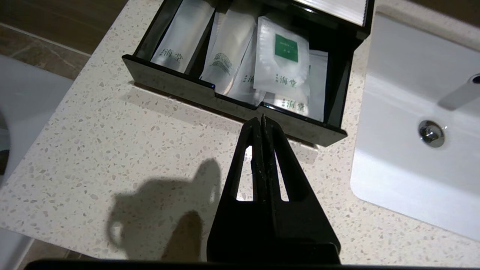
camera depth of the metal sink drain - 19.4 inches
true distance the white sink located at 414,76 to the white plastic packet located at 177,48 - 17.7 inches
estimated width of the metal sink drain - 2.3 inches
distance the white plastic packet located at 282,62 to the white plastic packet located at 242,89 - 2.0 inches
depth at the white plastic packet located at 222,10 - 10.9 inches
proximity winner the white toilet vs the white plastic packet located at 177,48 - The white plastic packet
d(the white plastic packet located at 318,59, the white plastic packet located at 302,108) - 2.8 inches
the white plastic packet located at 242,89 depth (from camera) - 9.9 inches
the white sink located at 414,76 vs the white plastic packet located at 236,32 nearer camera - The white plastic packet
